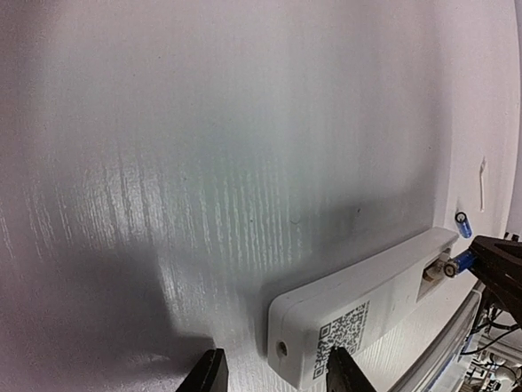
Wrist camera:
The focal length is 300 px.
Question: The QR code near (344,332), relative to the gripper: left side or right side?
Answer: right

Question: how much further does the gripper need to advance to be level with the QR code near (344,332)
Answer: roughly 0.5 in

